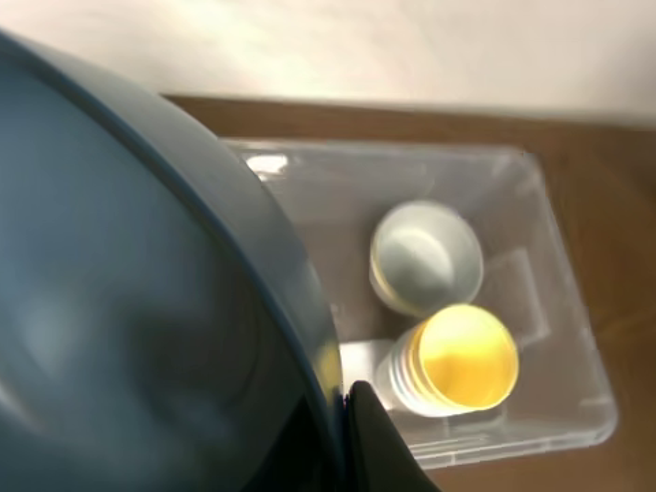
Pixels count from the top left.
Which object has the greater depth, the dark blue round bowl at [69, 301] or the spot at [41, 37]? The spot at [41, 37].
